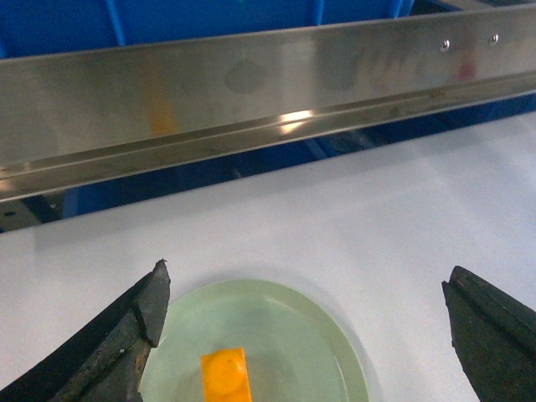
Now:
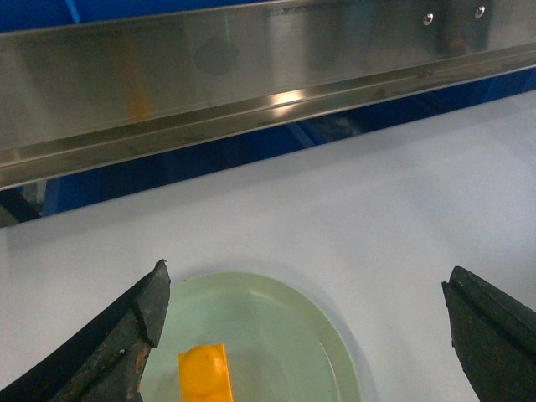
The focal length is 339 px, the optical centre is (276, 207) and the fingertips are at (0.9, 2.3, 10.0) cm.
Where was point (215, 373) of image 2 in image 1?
[236, 375]
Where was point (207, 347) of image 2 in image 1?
[229, 350]
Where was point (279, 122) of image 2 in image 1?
[300, 137]
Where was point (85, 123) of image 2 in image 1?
[105, 138]
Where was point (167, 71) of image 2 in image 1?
[197, 90]
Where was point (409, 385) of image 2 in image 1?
[413, 389]
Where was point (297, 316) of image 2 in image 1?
[309, 322]
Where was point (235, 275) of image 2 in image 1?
[251, 282]
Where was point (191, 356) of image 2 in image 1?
[215, 359]
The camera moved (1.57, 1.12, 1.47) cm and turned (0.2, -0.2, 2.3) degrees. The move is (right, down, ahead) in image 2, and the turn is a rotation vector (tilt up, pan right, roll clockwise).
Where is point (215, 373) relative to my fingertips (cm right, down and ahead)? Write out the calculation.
Same point in image 1: (236, 375)
Lens distortion: small
Without the rotation = (236, 375) rotated by (-0.2, 0.2, -2.3) degrees = (244, 378)
Shift in x = 244 − 215 = 29 px
Pixels from centre = 244 − 276 = -32 px
Depth = (focal length × move right − pixels from centre × move ahead) / shift = (339 × 1.57 − (-32) × 1.47) / 29 = (532.23 − (-47.04)) / 29 = 579.27 / 29 = 20.0 cm
Right of the camera = (x − centre x) × depth / focal length = (215 − 276) × 20.0 / 339 = -3.6 cm
Down from the camera = (y − centre y) × depth / focal length = (373 − 207) × 20.0 / 339 = 9.8 cm
From the fingertips = (right, down, depth) − fingertips = (-3.6, 9.8, 20.0) − (0.9, 2.3, 10.0) = (-4.5, 7.5, 10.0) cm
Between the fingers? no
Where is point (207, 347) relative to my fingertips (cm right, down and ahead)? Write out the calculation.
Same point in image 1: (229, 350)
Lens distortion: small
Without the rotation = (229, 350) rotated by (-0.2, 0.2, -2.3) degrees = (236, 353)
Shift in x = 236 − 207 = 29 px
Pixels from centre = 236 − 276 = -40 px
Depth = (focal length × move right − pixels from centre × move ahead) / shift = (339 × 1.57 − (-40) × 1.47) / 29 = (532.23 − (-58.8)) / 29 = 591.03 / 29 = 20.4 cm
Right of the camera = (x − centre x) × depth / focal length = (207 − 276) × 20.4 / 339 = -4.2 cm
Down from the camera = (y − centre y) × depth / focal length = (347 − 207) × 20.4 / 339 = 8.4 cm
From the fingertips = (right, down, depth) − fingertips = (-4.2, 8.4, 20.4) − (0.9, 2.3, 10.0) = (-5.1, 6.1, 10.4) cm
Between the fingers? no
